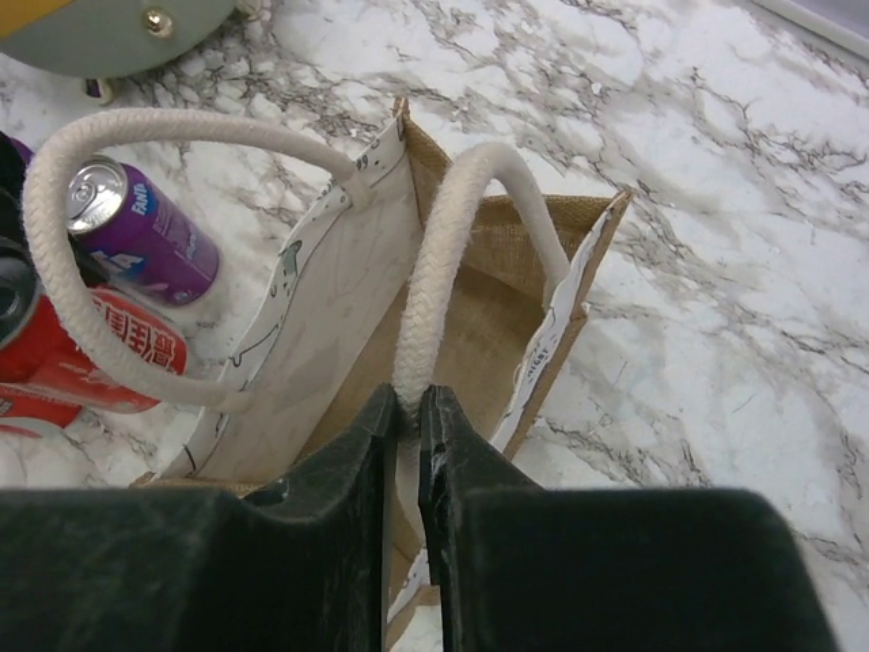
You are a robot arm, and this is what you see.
What is the depth gap between the gripper fingertips and the purple Fanta can at pixel (128,224), along the approach direction only?
[1] 9.7 cm [2] 16.9 cm
[2] 16.9 cm
how much to nudge the hand left or right for the red can at pixel (44,363)
[1] 17.2 cm to the left [2] 17.2 cm to the right
[1] 17.2 cm to the left
Give the horizontal offset in the image from the fingertips to the purple Fanta can at pixel (128,224).
[1] 17.3 cm to the left [2] 17.3 cm to the right
[1] 17.3 cm to the left
Tell me whether the jaws would still fall short of the red can at pixel (44,363) once pushed 15 cm along their axis.
[1] No [2] Yes
[1] No
